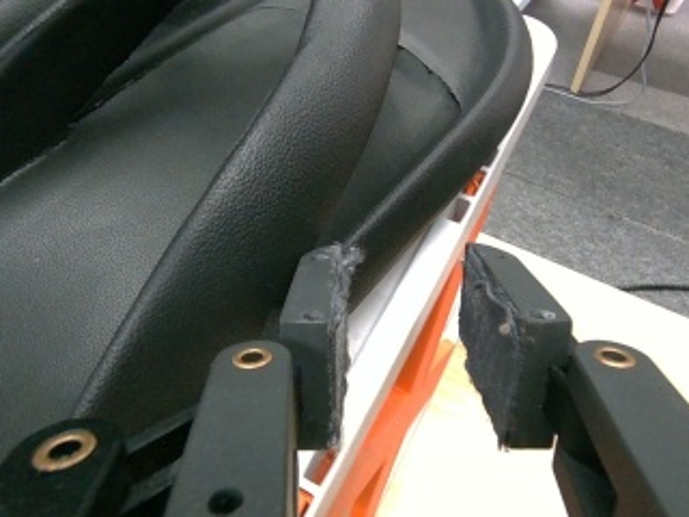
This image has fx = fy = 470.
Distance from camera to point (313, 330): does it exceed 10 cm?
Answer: nope
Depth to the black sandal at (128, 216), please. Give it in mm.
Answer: It's roughly 157 mm from the lens.
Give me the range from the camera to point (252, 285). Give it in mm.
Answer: 107 mm.
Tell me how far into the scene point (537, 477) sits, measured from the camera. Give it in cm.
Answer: That's 25.4 cm.
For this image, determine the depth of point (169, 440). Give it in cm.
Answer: Point (169, 440) sits about 6.5 cm away.
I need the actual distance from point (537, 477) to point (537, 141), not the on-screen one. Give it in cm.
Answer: Around 121.6 cm.
